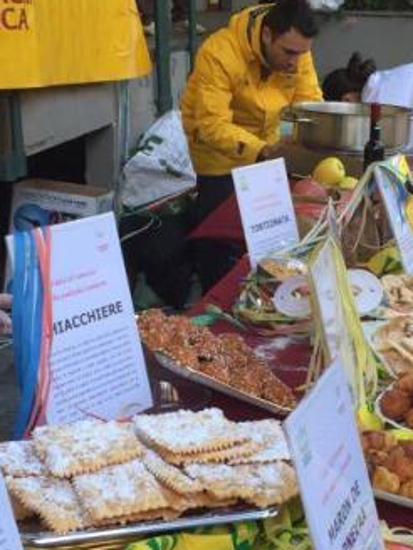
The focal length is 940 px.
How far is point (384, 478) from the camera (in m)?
1.70
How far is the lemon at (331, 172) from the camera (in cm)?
366.2
